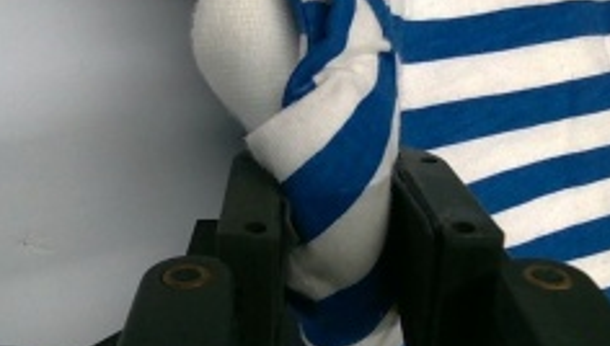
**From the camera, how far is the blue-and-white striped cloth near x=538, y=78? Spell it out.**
Thirteen centimetres

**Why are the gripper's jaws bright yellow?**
They aren't; they're black.

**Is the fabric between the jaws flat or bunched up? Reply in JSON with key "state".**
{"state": "bunched up"}

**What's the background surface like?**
It is a plain, smooth grey surface.

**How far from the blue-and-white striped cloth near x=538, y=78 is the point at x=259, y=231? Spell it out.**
Nine centimetres

